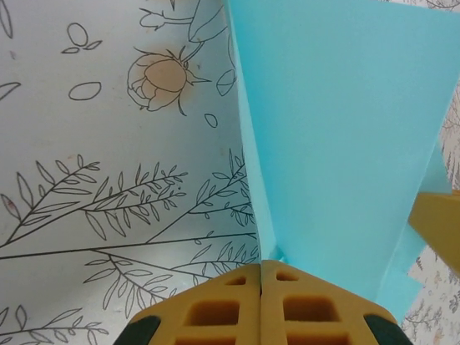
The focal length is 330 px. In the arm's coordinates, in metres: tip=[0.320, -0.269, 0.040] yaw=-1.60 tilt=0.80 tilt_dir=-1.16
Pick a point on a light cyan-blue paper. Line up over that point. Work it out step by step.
Light cyan-blue paper: at (347, 78)
Spot straight below the gripper: (202, 247)
Offset right in the picture ≈ 0.041 m
Offset up in the picture ≈ 0.058 m
Picture right, in the arm's axes = (cos(yaw), sin(yaw)) = (cos(-1.60), sin(-1.60)) = (-0.029, -1.000)
Picture up, in the arm's axes = (-sin(yaw), cos(yaw)) = (1.000, -0.029)
Move = offset right · picture right + offset up · picture up = 0.041 · (-0.029, -1.000) + 0.058 · (1.000, -0.029) = (0.057, -0.043) m
Goal = tip + move = (0.320, -0.269) + (0.057, -0.043) = (0.377, -0.312) m
Length of the move = √(0.057² + (-0.043)²) = 0.071 m
Lined up to begin with (within 0.02 m)? 0.071 ≥ 0.02, so no
